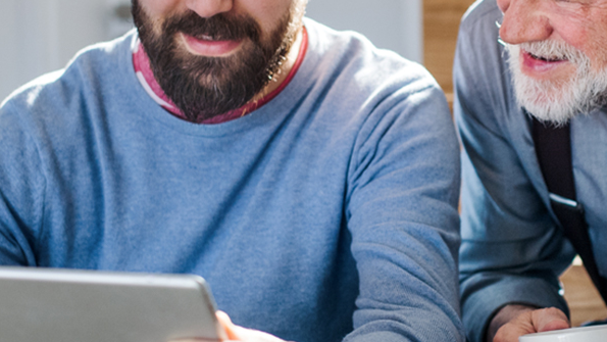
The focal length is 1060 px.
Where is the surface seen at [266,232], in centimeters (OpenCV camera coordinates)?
(-4, 7, 125)

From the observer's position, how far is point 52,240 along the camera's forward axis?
1.30 metres

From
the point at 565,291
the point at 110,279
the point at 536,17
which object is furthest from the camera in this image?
the point at 565,291

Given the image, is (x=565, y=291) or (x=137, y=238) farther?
(x=565, y=291)

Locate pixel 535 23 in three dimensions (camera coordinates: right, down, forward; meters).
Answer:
(0.27, -0.17, 1.21)

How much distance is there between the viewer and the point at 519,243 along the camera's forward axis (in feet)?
4.56

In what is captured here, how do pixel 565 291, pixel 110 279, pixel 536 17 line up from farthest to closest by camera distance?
pixel 565 291, pixel 536 17, pixel 110 279

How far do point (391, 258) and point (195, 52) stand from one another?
13.6 inches

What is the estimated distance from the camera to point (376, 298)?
1.07 m

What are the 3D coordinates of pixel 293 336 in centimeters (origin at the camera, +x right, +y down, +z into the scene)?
(-1, 19, 126)

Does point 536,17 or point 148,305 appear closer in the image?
point 148,305

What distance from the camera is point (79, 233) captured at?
1.30m

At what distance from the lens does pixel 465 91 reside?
1393mm

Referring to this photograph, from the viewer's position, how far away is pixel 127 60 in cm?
134

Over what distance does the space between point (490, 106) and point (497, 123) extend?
24mm

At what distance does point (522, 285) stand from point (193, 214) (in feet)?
1.37

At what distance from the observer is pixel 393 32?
10.1 feet

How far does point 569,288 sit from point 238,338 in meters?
0.97

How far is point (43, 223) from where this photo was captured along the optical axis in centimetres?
129

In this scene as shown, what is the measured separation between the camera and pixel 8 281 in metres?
0.78

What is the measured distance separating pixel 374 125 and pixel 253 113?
0.15 meters

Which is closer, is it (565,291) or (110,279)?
(110,279)

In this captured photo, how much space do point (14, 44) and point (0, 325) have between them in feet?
8.07
